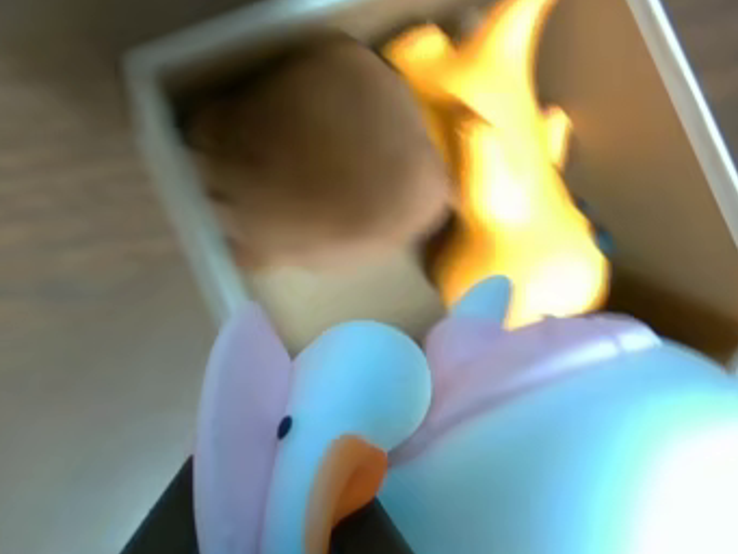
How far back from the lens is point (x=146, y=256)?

Maybe 0.306 m.

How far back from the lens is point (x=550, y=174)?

Maybe 0.302 m.

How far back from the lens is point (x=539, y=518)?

Maybe 0.111 m.

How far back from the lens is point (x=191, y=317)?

Maybe 0.312 m.

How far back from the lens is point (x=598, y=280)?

Maybe 0.305 m.

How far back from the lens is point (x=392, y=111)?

Maybe 0.272 m.

